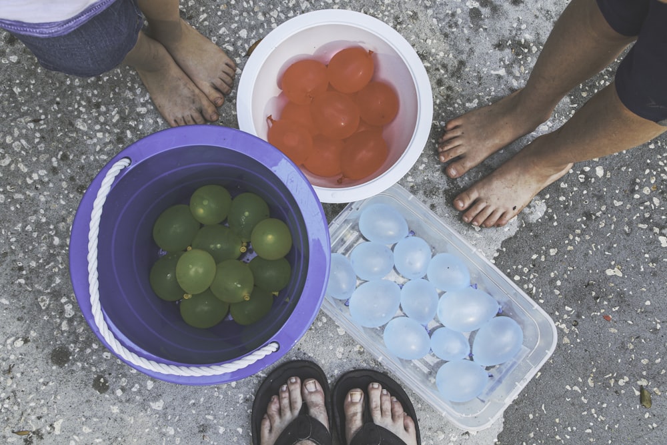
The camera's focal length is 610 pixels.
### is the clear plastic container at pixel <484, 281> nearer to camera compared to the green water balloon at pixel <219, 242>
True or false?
False.

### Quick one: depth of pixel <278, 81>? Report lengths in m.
0.92 meters.

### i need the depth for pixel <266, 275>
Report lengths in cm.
85 centimeters.

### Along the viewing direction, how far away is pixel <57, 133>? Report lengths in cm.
102 centimeters.

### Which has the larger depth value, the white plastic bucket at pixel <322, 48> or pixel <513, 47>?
Pixel <513, 47>.

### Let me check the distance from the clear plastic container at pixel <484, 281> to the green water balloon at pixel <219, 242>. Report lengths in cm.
45 centimeters.

